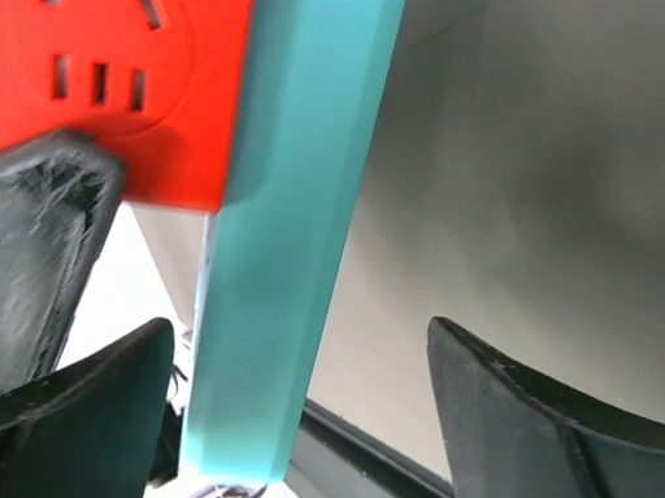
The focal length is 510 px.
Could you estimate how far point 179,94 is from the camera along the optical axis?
0.088m

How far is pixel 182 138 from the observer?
9.1 cm

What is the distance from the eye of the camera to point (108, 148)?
0.289 feet

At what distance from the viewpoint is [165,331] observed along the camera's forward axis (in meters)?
0.132

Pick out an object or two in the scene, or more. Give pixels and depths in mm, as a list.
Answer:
- teal strip (288,227): 111 mm
- red plug (94,57): 83 mm

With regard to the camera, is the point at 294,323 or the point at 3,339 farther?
the point at 294,323

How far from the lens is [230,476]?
136mm

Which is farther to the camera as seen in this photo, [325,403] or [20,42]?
[325,403]

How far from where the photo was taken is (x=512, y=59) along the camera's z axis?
12.3 cm

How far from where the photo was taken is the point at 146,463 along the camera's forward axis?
0.118 metres

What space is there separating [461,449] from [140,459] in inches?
2.89

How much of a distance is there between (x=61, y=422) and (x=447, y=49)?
12.6 cm

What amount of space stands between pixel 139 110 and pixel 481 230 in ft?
0.345

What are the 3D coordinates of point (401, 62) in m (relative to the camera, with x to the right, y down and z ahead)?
(0.021, -0.057, 0.156)

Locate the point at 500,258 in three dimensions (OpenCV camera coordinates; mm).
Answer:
(50, 3, 153)

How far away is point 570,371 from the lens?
0.481 ft

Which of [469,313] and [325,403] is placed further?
[325,403]

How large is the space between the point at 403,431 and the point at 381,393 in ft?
0.071
